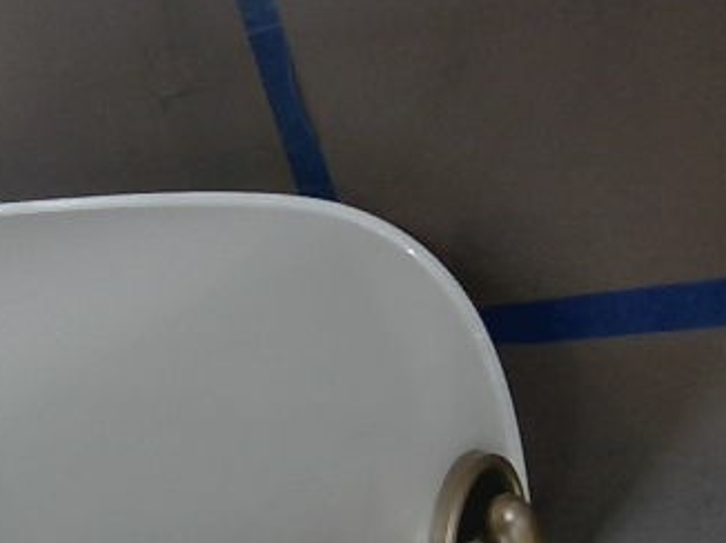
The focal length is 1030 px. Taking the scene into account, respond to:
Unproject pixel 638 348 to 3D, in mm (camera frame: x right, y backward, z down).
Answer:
(57, -216, 16)

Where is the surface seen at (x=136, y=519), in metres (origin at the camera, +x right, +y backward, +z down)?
(-0.032, -0.142, 0.035)

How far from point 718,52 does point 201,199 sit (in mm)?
108

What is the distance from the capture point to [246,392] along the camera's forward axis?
16.7cm

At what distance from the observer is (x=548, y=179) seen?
214 mm

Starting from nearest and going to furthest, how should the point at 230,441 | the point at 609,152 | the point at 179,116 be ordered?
the point at 230,441
the point at 609,152
the point at 179,116

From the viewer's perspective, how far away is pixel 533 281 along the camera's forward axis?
22.3cm

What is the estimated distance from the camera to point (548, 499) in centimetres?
24.0

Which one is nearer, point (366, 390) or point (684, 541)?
point (366, 390)

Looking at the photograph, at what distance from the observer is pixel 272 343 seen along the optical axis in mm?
177

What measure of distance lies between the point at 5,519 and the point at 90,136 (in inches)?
6.31

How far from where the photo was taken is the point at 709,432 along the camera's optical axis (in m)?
0.214

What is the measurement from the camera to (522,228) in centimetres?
22.0

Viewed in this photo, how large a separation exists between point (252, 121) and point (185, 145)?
2.3 cm

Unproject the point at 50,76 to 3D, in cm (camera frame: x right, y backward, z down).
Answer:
(-8.3, -27.4, -5.1)

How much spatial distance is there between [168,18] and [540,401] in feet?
0.410

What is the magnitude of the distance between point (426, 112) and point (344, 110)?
2.0 cm

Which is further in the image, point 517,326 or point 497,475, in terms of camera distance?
point 517,326

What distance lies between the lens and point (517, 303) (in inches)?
8.93

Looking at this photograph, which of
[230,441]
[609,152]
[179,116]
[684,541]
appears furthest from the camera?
[179,116]

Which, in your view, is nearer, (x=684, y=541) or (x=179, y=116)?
(x=684, y=541)

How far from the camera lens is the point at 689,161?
0.198 meters

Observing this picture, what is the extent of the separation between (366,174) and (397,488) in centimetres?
8.1
